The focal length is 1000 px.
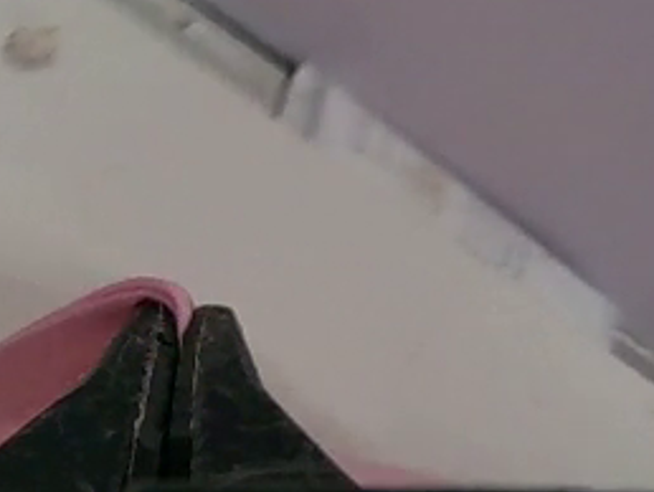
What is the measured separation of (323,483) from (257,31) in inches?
20.67

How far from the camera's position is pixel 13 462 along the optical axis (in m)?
0.085

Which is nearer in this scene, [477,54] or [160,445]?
[160,445]

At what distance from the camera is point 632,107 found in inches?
22.95

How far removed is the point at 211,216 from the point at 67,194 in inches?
3.24

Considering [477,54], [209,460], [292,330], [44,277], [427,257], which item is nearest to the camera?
[209,460]

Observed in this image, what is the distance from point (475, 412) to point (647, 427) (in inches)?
7.33

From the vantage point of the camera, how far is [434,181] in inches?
25.81

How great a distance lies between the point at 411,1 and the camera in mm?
540

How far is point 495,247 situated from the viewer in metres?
0.680

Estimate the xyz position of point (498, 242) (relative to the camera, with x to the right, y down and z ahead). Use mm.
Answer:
(113, -3, 683)

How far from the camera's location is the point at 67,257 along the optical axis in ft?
1.441

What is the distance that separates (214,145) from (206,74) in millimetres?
41

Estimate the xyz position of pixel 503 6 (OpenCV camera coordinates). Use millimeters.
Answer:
(92, -126, 532)

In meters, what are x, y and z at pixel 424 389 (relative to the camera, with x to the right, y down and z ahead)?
(0.054, 0.081, 0.577)

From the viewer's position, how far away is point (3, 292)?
0.414m

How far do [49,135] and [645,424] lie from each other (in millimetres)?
478

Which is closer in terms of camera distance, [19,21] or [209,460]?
[209,460]

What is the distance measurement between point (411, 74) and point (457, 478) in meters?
0.234

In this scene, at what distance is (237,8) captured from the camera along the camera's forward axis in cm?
56.9

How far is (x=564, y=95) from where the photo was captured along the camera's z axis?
0.583 meters

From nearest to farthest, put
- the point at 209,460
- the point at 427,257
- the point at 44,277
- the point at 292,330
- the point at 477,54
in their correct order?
the point at 209,460
the point at 44,277
the point at 292,330
the point at 477,54
the point at 427,257

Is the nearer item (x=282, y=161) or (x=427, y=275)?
(x=282, y=161)
